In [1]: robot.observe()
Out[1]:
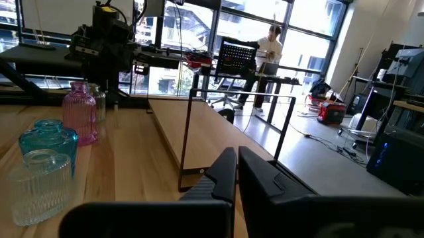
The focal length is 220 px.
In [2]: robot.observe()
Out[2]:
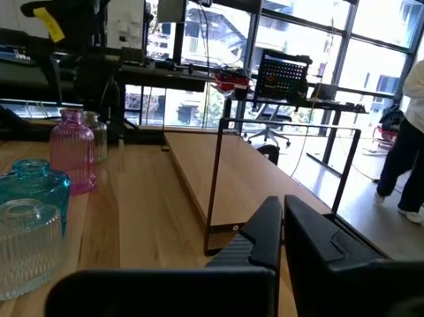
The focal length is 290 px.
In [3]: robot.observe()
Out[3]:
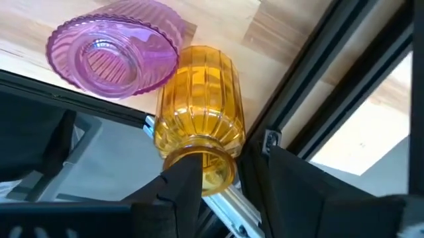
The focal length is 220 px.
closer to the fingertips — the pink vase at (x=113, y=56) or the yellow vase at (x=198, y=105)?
The yellow vase
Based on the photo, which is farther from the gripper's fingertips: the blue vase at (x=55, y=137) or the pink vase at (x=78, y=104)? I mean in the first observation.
The pink vase
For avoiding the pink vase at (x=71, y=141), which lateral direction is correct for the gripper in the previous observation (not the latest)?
Right
